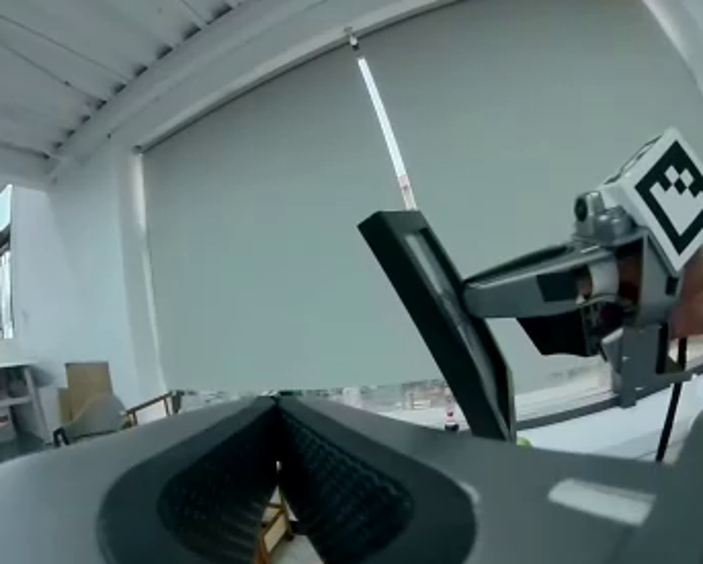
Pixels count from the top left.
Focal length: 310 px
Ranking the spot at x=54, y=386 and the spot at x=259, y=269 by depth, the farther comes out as the spot at x=54, y=386.
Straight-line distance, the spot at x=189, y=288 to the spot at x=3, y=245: 14 ft.
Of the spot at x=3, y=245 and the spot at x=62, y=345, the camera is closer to the spot at x=62, y=345.
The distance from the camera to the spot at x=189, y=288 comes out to 6 ft.
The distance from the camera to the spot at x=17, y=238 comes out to 7 ft.
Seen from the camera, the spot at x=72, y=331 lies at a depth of 6 ft.
